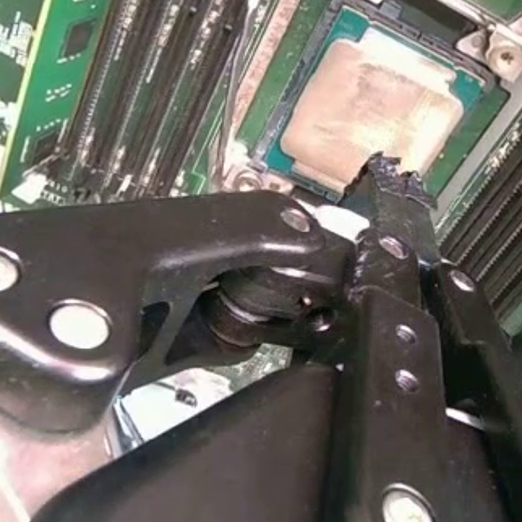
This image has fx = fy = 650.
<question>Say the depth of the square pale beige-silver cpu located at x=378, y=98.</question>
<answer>The square pale beige-silver cpu located at x=378, y=98 sits about 0.180 m away.</answer>
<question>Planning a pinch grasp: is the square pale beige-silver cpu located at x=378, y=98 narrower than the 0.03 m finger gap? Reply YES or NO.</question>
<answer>NO</answer>
